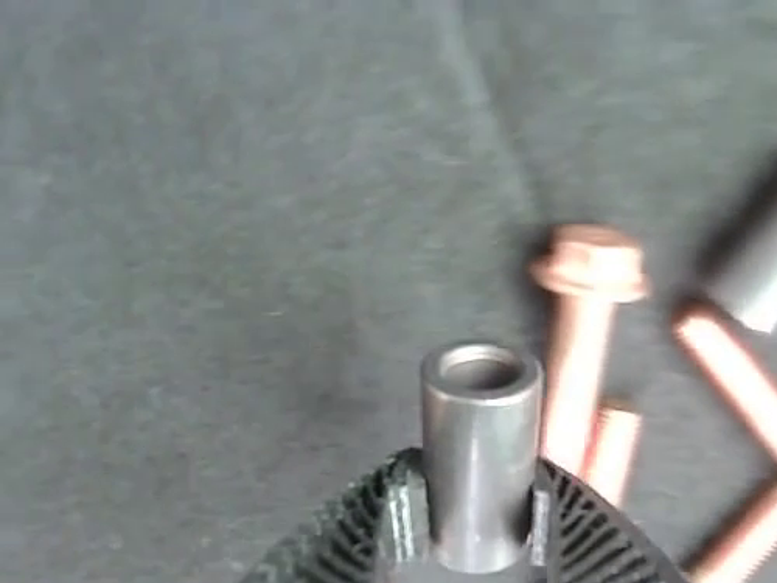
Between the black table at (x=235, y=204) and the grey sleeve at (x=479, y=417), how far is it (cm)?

7.8 cm.

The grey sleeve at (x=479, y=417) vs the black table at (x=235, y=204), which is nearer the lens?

The grey sleeve.

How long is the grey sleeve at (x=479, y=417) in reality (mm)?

41 mm.

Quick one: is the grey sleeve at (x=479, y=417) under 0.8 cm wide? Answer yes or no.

No.

